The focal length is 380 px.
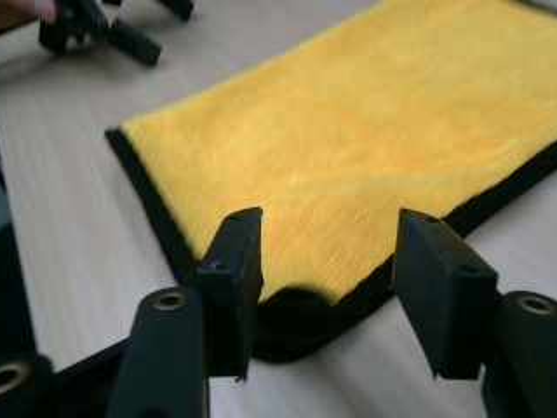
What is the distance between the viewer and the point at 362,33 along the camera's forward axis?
0.905ft

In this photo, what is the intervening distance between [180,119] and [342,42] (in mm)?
129

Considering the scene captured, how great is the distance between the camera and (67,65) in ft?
1.235

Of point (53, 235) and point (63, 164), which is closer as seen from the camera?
point (53, 235)

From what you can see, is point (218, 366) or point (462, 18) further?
point (462, 18)

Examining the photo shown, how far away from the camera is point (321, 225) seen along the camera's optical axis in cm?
18.6

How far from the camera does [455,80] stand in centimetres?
23.6

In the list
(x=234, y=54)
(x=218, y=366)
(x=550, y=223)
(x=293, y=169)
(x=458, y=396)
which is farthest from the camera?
(x=234, y=54)

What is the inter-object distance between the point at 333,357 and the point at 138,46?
29.0 cm

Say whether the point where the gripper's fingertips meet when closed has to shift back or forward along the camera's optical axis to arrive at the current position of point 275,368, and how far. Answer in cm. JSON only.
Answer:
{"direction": "forward", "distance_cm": 3.8}

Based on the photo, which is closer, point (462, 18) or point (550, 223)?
point (550, 223)

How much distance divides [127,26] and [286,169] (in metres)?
0.209

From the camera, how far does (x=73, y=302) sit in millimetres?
191

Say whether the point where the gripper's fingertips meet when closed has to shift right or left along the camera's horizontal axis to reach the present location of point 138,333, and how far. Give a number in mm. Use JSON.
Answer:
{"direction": "left", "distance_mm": 36}

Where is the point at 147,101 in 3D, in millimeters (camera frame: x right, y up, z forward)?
(-102, 84, 299)

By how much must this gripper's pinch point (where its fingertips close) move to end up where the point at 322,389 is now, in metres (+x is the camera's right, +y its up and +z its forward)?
(0.004, -0.061, 0.029)

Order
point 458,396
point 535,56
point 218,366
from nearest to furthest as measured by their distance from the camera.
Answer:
point 218,366, point 458,396, point 535,56

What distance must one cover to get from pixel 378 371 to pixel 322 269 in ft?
0.160

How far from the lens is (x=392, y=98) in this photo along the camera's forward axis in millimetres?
234

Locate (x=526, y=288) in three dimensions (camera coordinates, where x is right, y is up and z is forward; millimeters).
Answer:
(100, -32, 148)

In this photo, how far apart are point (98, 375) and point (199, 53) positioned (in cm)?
31.9

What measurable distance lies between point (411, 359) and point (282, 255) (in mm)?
71

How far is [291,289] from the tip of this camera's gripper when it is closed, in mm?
61

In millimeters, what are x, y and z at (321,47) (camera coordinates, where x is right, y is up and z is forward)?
(31, 117, 274)

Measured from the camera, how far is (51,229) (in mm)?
229

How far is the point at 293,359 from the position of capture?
0.150 m

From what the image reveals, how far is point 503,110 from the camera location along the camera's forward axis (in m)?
0.211
